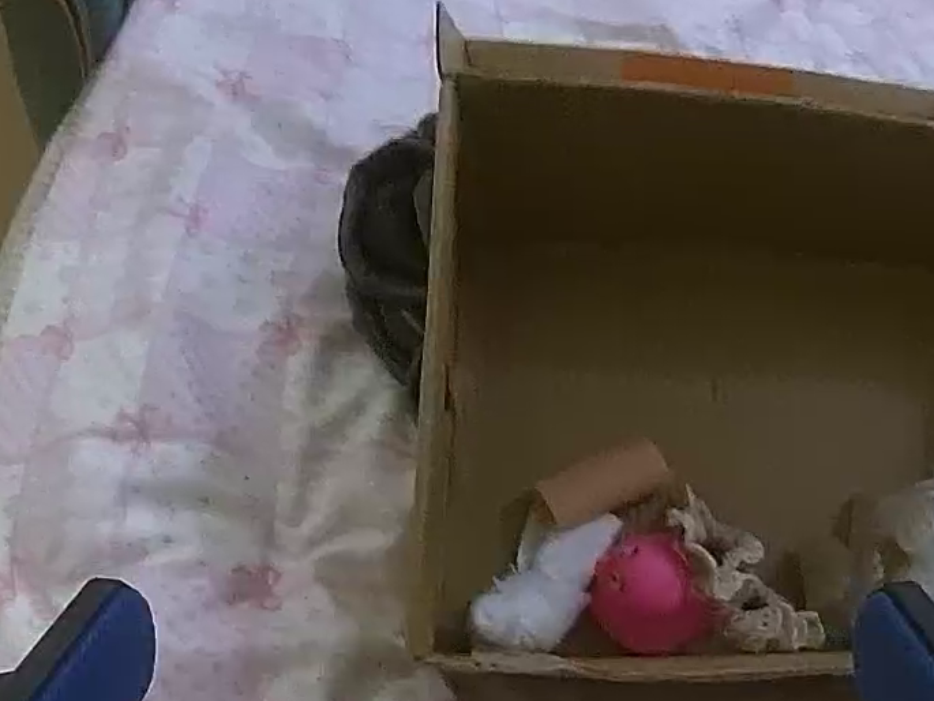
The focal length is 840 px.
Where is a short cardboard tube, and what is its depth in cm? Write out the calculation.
Position in the image: (599, 482)
Endpoints: (533, 511), (667, 460)
Span in the image = sqrt((667 - 533)**2 + (511 - 460)**2) = 143 px
Real span ~ 5.5 cm
Depth = focal length * real span / span in the image = 840 * 5.5 / 143 = 32.3 cm
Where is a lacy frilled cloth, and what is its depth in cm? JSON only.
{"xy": [742, 563], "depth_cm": 29.5}
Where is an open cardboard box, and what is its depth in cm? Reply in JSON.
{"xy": [801, 284], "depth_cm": 36.1}
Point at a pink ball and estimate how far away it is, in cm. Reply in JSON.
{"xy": [651, 595], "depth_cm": 27.3}
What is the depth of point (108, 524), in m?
0.302
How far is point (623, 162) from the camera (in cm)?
30.7
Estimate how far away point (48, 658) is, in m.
0.083
